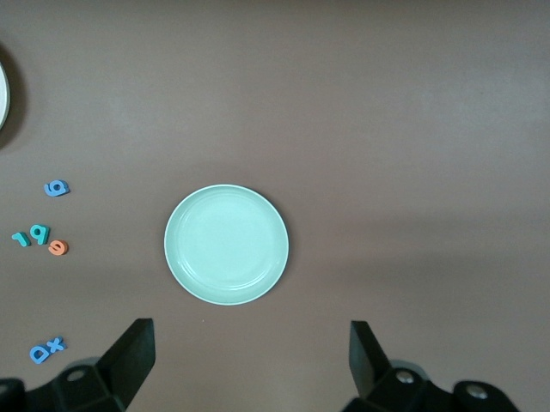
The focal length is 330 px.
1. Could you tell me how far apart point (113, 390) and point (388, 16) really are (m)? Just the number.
0.567
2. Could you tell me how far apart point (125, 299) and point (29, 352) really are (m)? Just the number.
0.208
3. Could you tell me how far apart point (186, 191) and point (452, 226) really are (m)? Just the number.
0.441
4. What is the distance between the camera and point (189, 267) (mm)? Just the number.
555
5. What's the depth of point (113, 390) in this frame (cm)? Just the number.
11.4
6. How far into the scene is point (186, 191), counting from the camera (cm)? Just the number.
54.2
